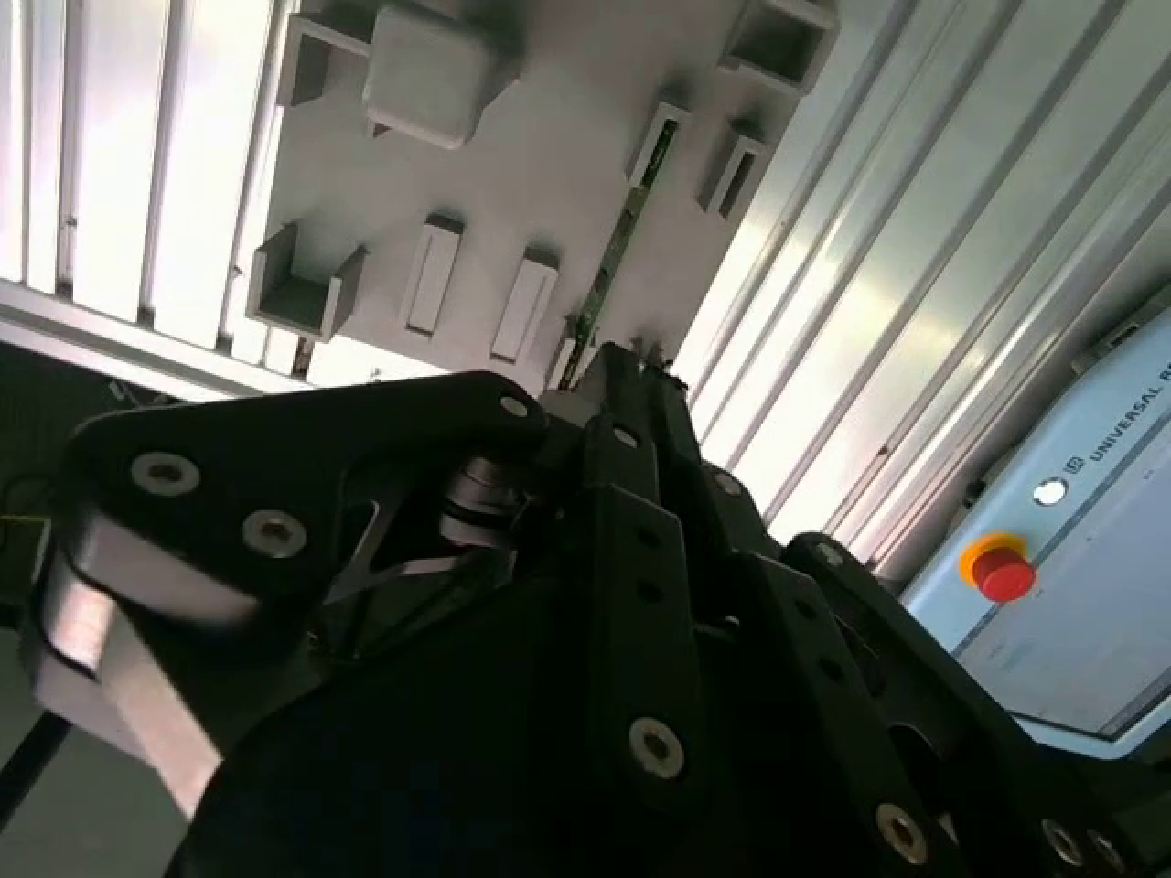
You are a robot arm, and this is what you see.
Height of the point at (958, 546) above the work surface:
4.2 centimetres
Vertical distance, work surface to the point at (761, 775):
30.1 centimetres
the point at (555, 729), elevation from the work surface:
30.3 centimetres
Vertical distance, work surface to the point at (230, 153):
0.0 centimetres
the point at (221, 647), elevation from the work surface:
29.9 centimetres
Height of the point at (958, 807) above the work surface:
29.6 centimetres
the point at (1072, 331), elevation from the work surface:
0.0 centimetres
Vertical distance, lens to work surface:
34.7 centimetres
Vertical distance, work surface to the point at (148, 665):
30.2 centimetres
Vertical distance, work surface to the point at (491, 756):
30.7 centimetres
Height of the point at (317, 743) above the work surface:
31.0 centimetres
